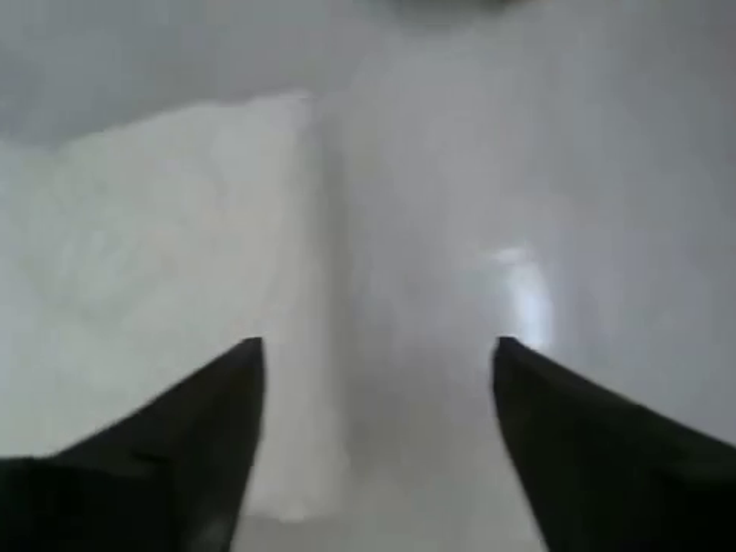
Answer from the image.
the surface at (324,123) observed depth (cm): 30
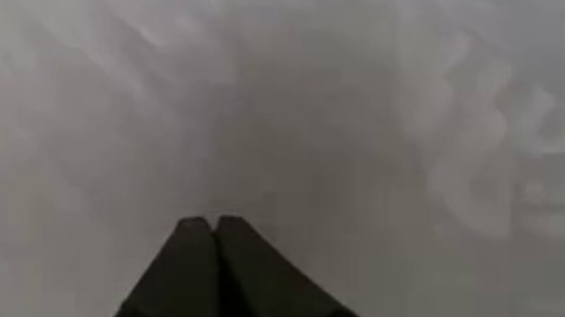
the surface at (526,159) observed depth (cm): 12
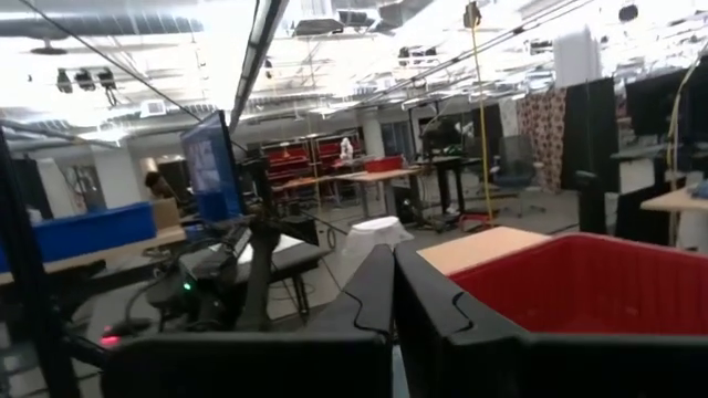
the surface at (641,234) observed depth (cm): 203
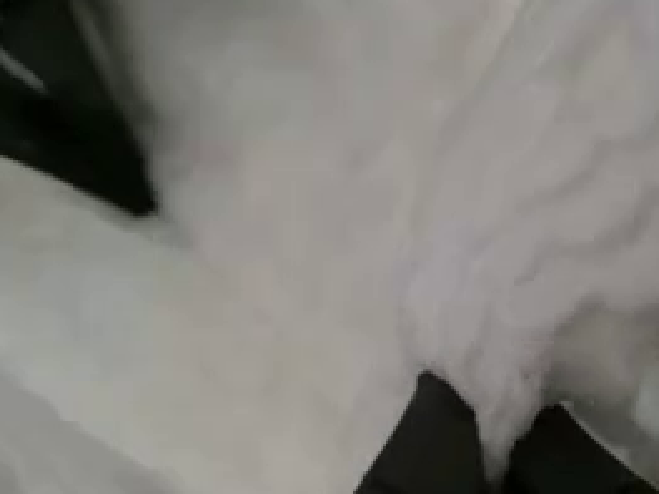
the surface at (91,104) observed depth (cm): 24
